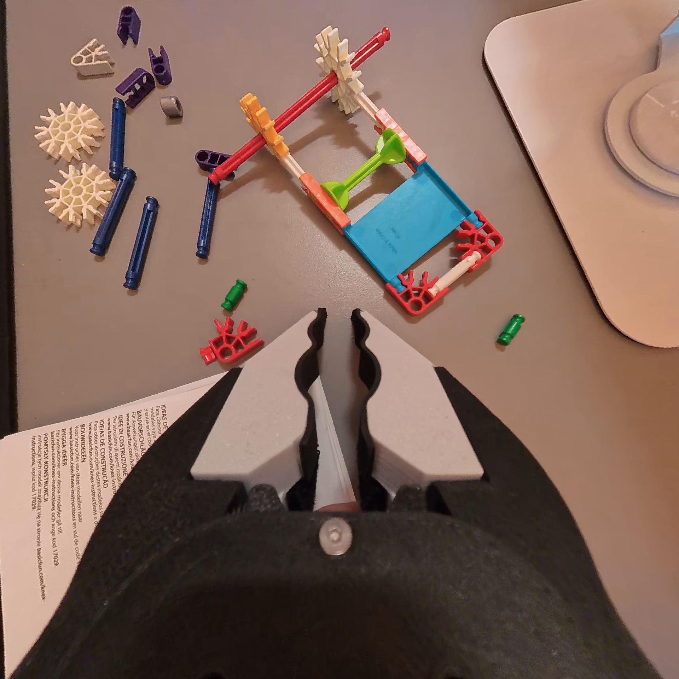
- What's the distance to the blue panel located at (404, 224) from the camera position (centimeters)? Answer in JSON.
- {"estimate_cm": 16}
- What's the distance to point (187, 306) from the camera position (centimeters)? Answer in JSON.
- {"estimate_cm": 16}
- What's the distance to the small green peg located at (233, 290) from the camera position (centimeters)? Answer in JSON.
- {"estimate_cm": 15}
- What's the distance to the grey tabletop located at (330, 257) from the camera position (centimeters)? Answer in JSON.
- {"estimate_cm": 16}
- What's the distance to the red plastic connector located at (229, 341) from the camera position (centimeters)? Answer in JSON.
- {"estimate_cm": 15}
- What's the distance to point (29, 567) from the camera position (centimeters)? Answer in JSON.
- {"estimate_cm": 11}
